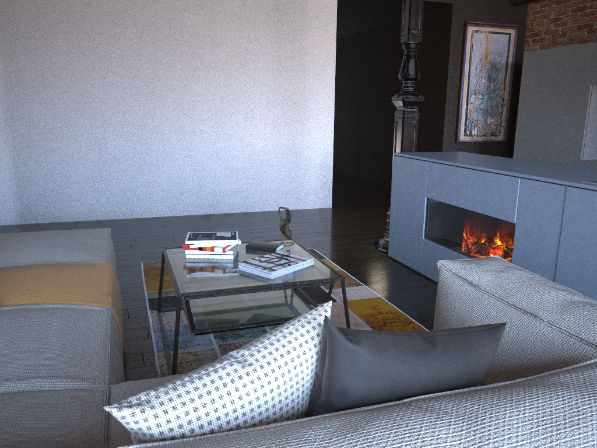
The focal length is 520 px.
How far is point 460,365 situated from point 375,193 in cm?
635

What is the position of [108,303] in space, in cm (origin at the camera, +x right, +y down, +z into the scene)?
(-80, 32, 218)

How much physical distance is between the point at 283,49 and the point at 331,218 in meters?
1.92

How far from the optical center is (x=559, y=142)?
210 inches

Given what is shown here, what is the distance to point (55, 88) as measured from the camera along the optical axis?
503 cm

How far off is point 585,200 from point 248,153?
396 centimetres

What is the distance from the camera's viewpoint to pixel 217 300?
105 inches

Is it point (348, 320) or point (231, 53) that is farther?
point (231, 53)

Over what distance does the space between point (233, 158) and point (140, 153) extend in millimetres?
987

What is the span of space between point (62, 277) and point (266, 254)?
989mm

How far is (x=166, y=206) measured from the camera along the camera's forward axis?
18.5 ft

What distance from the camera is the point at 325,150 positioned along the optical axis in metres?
6.08

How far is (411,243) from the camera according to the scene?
383cm

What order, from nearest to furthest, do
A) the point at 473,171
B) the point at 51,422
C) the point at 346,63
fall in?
the point at 51,422 → the point at 473,171 → the point at 346,63

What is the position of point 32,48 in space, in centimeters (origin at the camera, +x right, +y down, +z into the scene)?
(-252, -169, 490)

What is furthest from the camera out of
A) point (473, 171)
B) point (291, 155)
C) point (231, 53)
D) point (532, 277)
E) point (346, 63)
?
point (346, 63)

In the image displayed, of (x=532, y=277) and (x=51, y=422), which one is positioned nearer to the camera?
(x=51, y=422)

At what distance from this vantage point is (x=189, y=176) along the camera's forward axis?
5.64 m

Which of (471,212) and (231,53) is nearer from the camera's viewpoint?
(471,212)

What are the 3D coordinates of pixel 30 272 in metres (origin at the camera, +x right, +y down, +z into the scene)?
(-1.23, 0.21, 2.37)

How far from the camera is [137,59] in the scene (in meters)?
5.22

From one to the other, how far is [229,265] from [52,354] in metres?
1.04

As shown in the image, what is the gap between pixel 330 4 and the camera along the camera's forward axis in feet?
18.8
